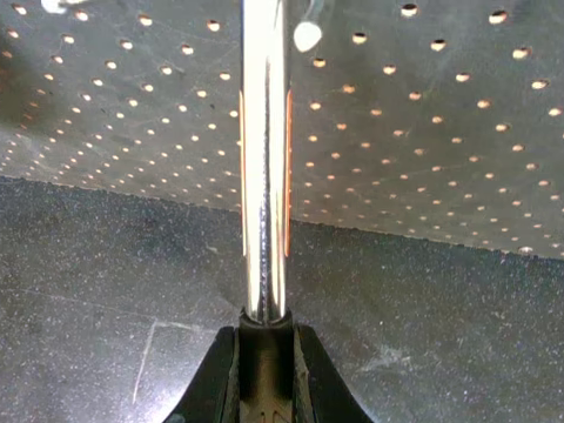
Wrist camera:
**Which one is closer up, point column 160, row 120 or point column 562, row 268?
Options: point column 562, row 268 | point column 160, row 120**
point column 160, row 120

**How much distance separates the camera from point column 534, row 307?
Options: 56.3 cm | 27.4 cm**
27.4 cm

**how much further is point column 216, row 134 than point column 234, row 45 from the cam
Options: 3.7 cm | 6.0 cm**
6.0 cm

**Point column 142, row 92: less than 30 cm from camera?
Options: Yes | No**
Yes

